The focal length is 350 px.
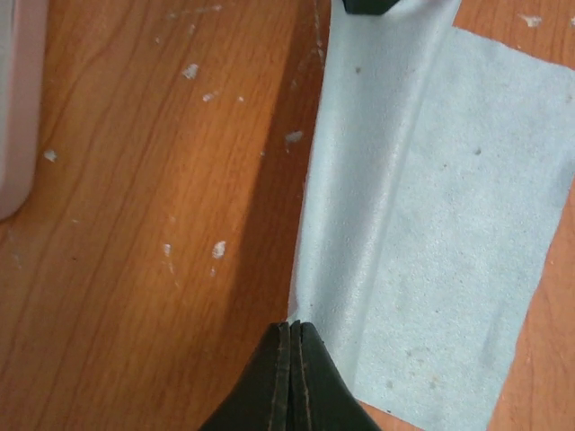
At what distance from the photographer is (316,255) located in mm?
122

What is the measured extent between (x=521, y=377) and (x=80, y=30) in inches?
8.02

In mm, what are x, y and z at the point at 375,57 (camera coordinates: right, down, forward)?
(34, -60, 131)

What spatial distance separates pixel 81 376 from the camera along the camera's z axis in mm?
117

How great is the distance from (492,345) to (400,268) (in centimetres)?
4.0

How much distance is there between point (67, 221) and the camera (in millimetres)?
124

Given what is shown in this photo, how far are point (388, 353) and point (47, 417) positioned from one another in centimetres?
11.6

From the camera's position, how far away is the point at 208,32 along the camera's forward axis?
134 mm

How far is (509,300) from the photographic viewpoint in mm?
121

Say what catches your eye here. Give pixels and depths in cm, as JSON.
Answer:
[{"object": "case", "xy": [16, 108], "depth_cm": 11.5}]

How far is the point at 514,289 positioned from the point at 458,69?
8.3 centimetres

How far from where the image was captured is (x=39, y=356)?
11.8 centimetres

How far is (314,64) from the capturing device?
0.435 ft

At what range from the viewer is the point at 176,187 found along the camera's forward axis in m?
0.126

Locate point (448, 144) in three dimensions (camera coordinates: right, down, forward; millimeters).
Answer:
(60, -27, 128)
